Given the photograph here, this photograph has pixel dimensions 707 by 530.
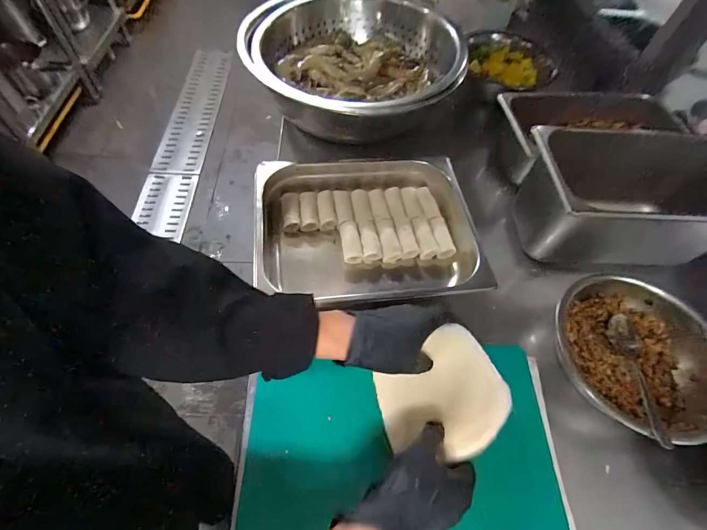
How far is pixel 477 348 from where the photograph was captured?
1.453 ft

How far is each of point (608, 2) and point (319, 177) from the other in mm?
1411

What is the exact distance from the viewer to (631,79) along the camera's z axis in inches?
32.68

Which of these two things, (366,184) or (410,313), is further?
(366,184)

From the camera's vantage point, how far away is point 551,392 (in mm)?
504

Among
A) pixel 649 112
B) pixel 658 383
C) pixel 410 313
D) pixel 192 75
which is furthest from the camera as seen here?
pixel 192 75

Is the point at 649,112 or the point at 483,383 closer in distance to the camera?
the point at 483,383

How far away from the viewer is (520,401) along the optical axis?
0.436m

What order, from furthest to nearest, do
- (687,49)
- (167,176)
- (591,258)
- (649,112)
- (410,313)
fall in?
1. (167,176)
2. (687,49)
3. (649,112)
4. (591,258)
5. (410,313)

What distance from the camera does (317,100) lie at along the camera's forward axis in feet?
1.889

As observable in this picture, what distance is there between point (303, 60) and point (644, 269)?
73.4cm

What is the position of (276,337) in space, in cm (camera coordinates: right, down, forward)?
(-7.5, 7.0, 34.2)

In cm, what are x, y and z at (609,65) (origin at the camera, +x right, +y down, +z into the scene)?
(69.7, -54.3, 96.0)

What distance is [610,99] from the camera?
0.669m

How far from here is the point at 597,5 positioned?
4.191 ft

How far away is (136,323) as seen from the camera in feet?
0.979

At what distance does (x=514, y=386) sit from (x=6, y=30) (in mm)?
2777

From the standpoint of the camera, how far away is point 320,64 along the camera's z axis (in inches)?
29.12

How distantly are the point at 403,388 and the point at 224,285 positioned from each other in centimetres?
24.0

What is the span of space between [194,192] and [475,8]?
142.3 centimetres

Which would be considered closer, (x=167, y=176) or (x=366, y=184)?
(x=366, y=184)

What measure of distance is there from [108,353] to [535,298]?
61.6 cm

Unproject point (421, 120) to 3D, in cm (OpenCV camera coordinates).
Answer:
(11.9, -25.5, 62.3)
